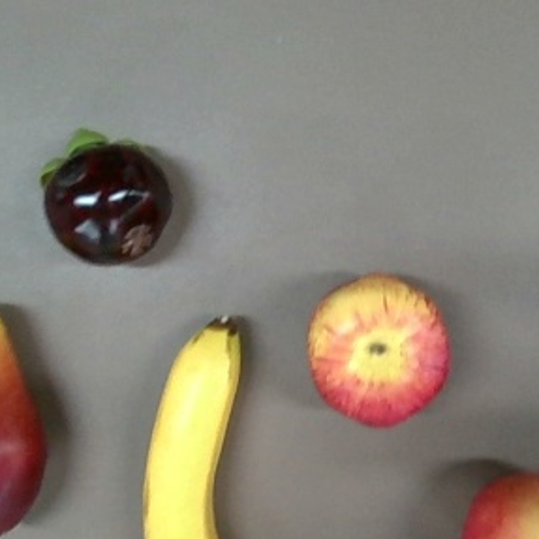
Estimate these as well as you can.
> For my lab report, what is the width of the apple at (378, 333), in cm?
6.6
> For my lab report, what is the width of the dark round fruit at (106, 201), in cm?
5.9
